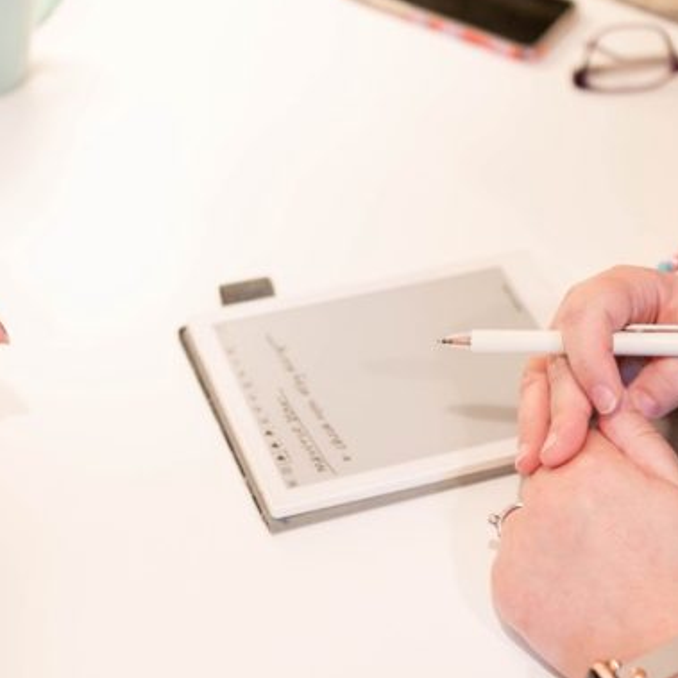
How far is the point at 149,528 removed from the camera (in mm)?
704

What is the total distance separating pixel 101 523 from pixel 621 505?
0.28 meters

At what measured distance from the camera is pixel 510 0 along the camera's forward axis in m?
1.11

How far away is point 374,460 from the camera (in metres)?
0.74

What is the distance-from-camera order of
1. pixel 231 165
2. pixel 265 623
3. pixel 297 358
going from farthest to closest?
pixel 231 165, pixel 297 358, pixel 265 623

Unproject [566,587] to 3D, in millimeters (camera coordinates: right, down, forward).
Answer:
(116, 127, 658)

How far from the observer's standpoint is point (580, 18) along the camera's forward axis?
44.1 inches

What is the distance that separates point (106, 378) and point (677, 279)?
35 cm

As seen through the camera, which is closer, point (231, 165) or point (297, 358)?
point (297, 358)

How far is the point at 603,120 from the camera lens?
1012mm

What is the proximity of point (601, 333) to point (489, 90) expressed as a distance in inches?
14.2

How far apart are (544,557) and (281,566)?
140 millimetres

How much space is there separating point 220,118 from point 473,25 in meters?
0.24

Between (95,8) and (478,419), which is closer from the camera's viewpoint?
(478,419)

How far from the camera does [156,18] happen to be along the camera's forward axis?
1.08 metres

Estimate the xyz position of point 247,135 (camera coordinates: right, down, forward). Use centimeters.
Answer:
(-7, -15, 97)

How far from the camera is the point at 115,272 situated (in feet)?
2.81

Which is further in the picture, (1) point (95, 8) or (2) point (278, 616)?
(1) point (95, 8)

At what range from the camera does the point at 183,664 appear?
0.64 metres

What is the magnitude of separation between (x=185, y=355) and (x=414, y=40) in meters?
0.41

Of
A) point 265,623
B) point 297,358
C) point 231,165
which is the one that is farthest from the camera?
point 231,165

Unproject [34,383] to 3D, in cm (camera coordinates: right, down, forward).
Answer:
(-18, 3, 78)

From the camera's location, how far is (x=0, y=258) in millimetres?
857
